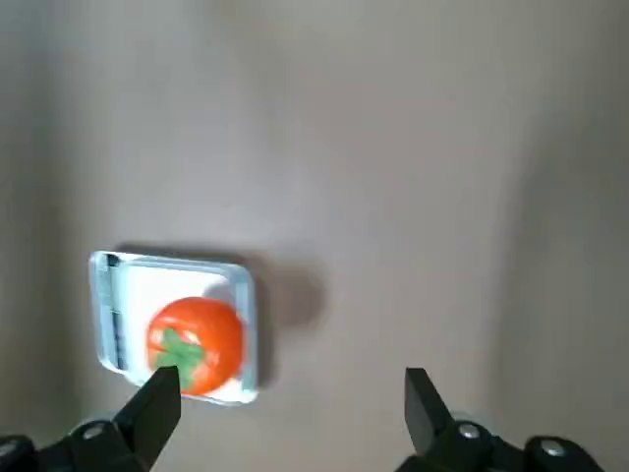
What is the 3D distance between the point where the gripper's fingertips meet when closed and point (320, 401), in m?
0.25

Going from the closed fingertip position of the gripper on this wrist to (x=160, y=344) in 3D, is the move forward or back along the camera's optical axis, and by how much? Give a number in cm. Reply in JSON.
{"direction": "forward", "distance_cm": 14.8}

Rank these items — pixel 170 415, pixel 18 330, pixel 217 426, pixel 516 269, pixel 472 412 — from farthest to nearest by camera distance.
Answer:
pixel 18 330 → pixel 217 426 → pixel 472 412 → pixel 516 269 → pixel 170 415

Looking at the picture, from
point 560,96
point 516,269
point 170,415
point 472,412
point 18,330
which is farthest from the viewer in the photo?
point 18,330

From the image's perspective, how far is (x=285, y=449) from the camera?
0.41 meters

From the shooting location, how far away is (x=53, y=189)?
453 mm

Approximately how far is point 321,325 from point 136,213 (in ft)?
0.78

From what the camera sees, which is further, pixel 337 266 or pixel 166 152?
pixel 166 152

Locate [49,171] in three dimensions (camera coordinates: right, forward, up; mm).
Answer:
(-318, 451, 79)

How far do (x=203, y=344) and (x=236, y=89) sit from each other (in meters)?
0.23

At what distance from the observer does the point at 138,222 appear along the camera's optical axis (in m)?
0.42

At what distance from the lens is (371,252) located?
340 millimetres

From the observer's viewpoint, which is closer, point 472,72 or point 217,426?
point 472,72

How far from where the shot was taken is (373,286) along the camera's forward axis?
1.132 ft

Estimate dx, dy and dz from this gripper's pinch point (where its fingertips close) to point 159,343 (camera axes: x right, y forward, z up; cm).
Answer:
(-11.7, 14.9, -3.1)

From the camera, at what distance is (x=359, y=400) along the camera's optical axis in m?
0.37

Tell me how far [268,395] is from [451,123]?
0.32m

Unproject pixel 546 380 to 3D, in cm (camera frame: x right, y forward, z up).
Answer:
(19.1, 31.1, -11.7)

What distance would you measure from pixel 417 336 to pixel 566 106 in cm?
21.6

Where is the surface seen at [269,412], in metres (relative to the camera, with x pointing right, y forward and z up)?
(-0.049, 0.406, -0.187)

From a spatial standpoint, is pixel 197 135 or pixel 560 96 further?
pixel 197 135

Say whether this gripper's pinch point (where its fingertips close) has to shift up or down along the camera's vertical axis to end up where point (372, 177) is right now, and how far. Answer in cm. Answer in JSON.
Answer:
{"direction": "up", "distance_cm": 10.7}

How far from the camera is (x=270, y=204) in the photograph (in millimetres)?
364

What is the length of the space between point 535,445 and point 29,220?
0.57m

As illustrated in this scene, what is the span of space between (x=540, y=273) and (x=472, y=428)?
247 millimetres

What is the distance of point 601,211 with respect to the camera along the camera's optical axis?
27.9cm

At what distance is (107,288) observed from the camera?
1.374 feet
